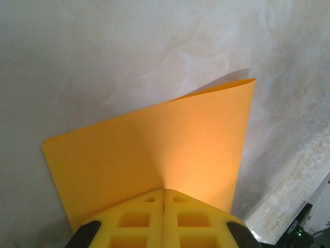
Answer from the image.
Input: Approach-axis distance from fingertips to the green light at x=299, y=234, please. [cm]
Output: 19.2cm.
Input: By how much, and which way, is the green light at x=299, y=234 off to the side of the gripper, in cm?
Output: Right by 26.8cm.
